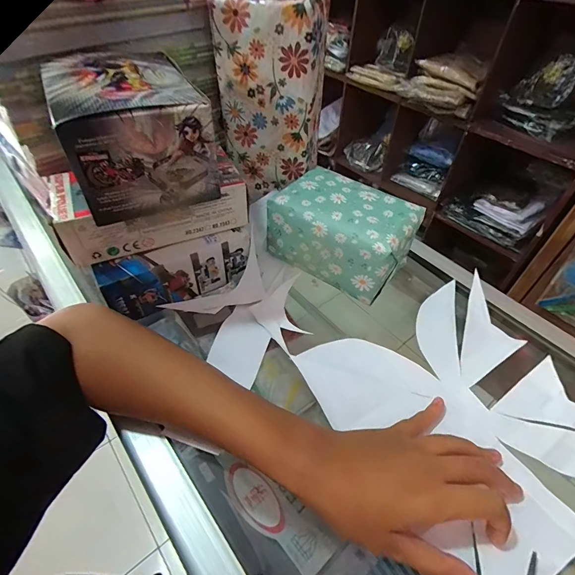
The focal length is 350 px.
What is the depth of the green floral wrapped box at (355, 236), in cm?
38.0
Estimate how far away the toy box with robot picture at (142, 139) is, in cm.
27.3
